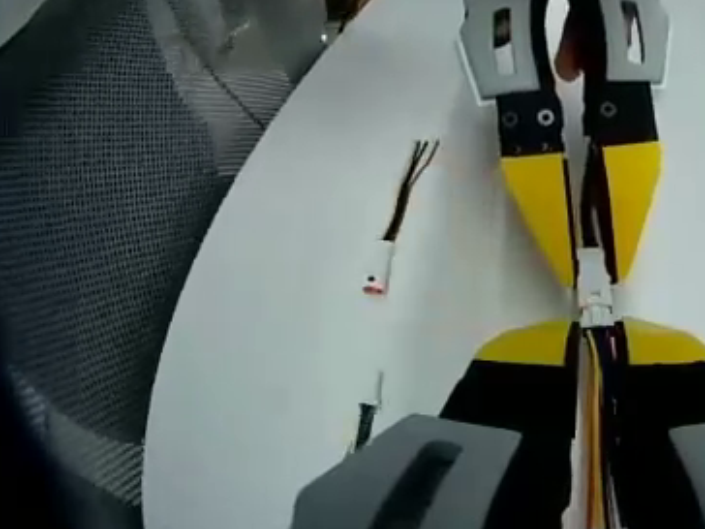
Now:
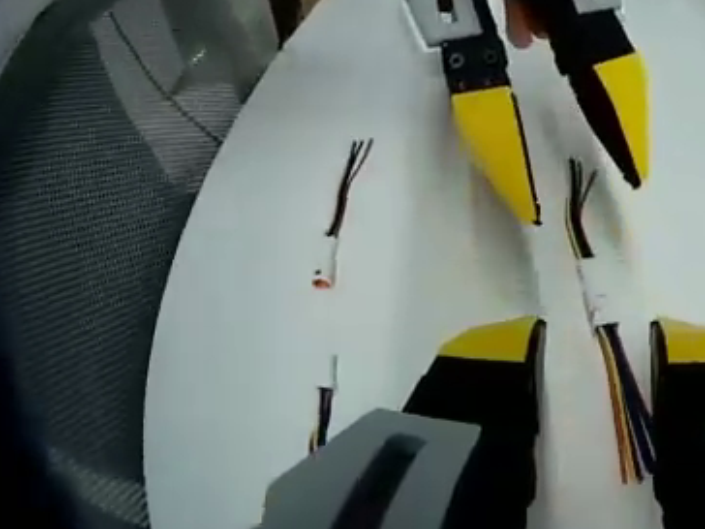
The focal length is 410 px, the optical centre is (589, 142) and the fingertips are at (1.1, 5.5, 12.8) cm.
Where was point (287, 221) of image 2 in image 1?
[337, 219]
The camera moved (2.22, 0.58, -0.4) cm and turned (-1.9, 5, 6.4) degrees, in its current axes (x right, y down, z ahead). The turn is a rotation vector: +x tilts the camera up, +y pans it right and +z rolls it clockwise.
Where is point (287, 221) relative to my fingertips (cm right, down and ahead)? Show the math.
Match in image 1: (337, 219)
Lens distortion: too large to triangulate
Depth by eye ≈ 17.6 cm
Right of the camera ≈ -16.4 cm
Down from the camera ≈ 4.3 cm
From the fingertips = (right, down, depth) - fingertips = (-16.4, 4.3, 17.6) - (1.1, 5.5, 12.8) = (-17.5, -1.2, 4.8) cm
Between the fingers? no
